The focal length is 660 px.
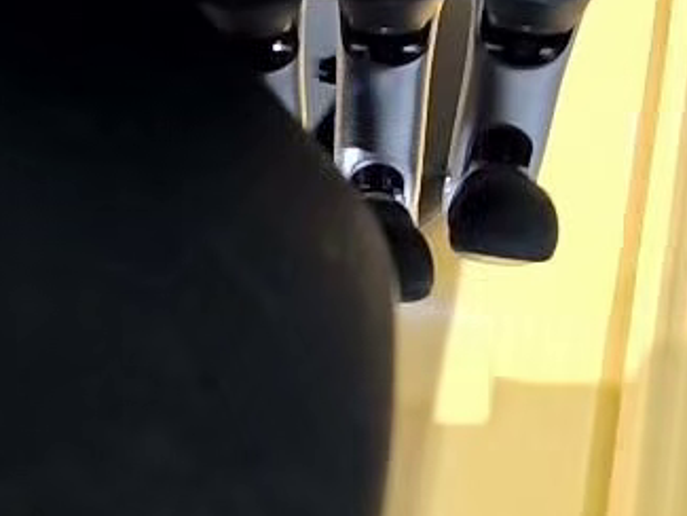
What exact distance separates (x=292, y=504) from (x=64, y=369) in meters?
0.019

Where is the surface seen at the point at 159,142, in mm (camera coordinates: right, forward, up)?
(-14, 49, 8)

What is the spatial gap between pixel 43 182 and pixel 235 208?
0.014 metres

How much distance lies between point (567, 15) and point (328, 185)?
7.0 centimetres

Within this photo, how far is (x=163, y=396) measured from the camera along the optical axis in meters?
0.045

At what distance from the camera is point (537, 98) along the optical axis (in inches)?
4.91

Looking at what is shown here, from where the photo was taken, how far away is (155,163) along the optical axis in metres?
0.049

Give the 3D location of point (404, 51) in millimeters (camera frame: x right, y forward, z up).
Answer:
(11, 125, 37)

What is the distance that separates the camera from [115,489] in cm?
4.1

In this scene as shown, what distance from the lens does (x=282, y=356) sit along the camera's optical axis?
0.051m

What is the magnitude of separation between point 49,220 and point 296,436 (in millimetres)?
23

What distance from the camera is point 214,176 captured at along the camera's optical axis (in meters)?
0.052

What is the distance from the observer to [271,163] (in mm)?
56

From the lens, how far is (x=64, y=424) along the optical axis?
41mm

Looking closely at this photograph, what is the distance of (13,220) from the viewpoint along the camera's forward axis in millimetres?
43

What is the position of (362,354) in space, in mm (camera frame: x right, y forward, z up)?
(2, 58, -9)
